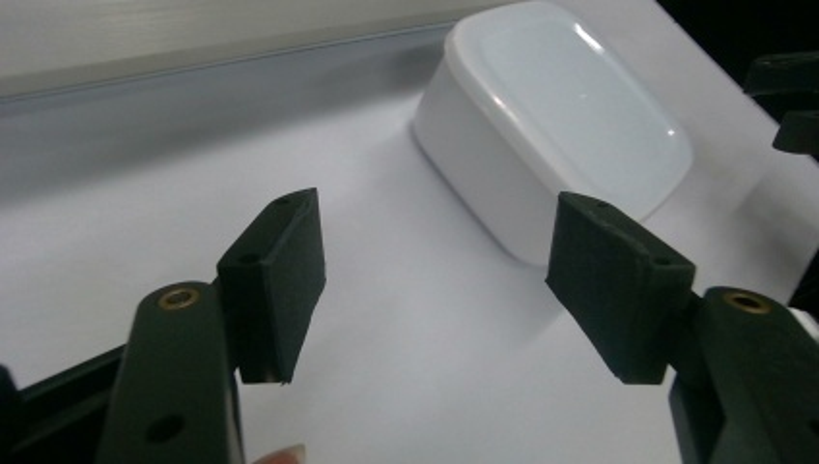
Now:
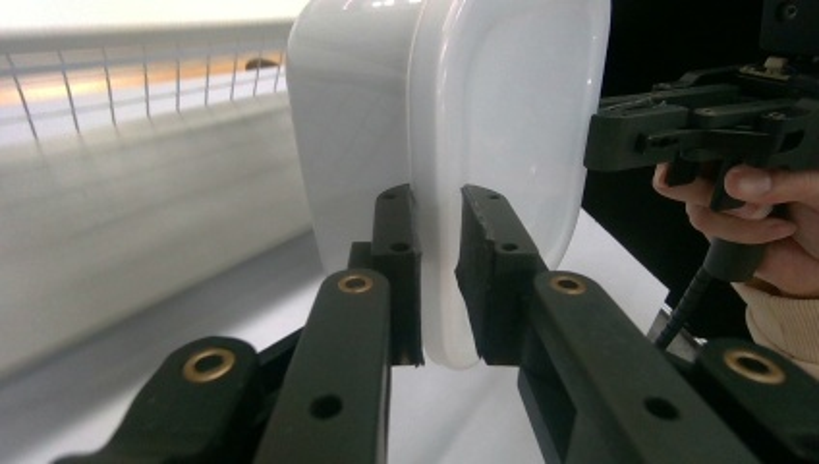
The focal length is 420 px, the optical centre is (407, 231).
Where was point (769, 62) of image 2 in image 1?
moved
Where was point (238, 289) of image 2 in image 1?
[338, 72]
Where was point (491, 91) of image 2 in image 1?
out of view
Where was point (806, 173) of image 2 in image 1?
out of view
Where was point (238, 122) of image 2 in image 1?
out of view
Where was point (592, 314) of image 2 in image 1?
on the gripper
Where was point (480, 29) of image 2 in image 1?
out of view
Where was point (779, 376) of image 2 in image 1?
on the gripper
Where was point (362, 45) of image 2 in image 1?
out of view
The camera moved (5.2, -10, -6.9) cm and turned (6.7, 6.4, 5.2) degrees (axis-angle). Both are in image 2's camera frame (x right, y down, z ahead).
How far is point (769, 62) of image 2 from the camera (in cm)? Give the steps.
Match in image 1: it moved, so can't triangulate
Depth by eye ≈ 19.9 cm
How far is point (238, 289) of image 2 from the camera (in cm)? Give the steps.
Match in image 1: (338, 72)
Lens distortion: small
Without the rotation = (338, 72) rotated by (-6.7, -6.4, -5.2) degrees = (280, 131)
Parallax in y = 131 - 289 = -158 px
Pixels from centre = 131 - 231 = -100 px
Depth = (focal length × move down - pixels from centre × move ahead) / parallax = (420 × (-10) - (-100) × (-6.9)) / (-158) = (-4200 - 690) / (-158) = -4890 / (-158) = 30.9 cm
